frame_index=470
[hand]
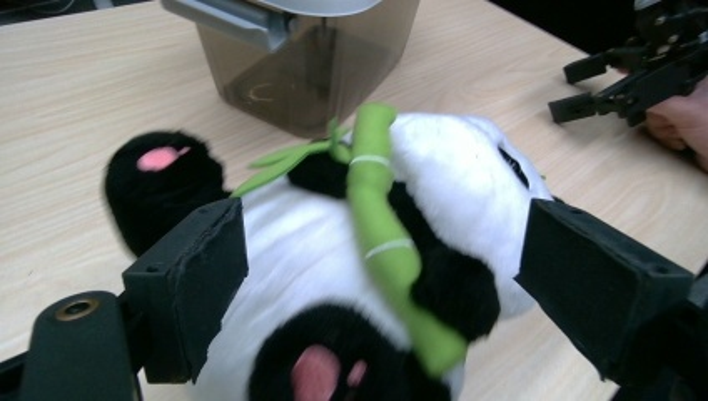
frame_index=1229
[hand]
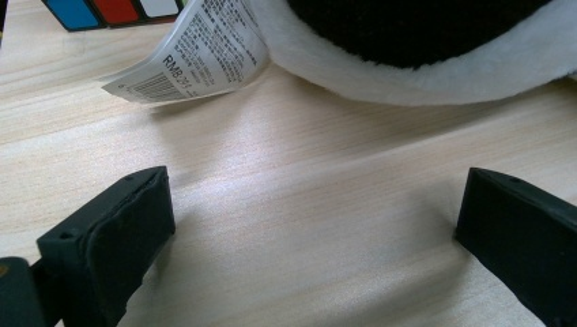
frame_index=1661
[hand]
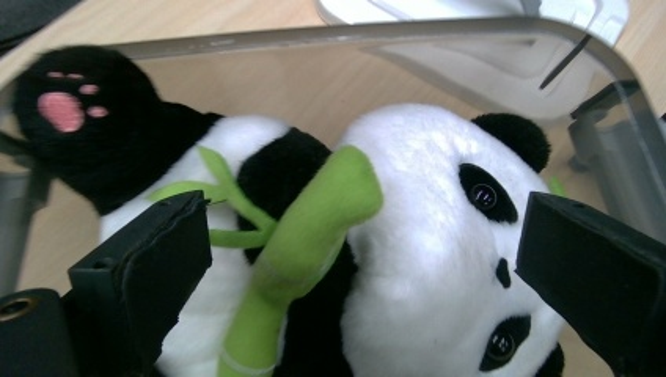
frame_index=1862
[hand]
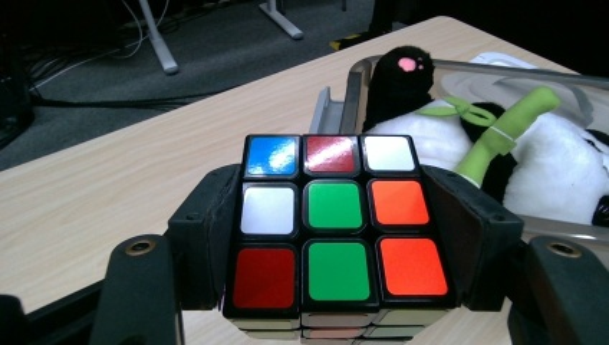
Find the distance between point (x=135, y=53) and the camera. Looks like 1741 millimeters.
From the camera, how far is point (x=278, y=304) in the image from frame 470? The depth is 131 millimeters.
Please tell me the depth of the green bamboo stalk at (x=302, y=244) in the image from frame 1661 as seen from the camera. 90 millimeters from the camera.
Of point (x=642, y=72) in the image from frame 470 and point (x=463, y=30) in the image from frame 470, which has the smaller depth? That's point (x=642, y=72) in the image from frame 470.
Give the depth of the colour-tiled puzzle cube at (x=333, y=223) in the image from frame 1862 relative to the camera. Approximately 86 millimeters.
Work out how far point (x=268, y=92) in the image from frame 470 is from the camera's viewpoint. Looks like 301 millimeters.
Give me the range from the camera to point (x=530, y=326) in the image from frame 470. About 234 millimeters.
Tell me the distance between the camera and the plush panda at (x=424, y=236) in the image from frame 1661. Somewhere near 106 millimeters.
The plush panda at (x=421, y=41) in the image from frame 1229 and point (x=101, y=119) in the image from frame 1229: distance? Around 118 millimeters.
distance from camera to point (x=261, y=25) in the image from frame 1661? It's roughly 296 millimeters from the lens.
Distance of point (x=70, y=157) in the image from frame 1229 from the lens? It's 112 millimeters away.
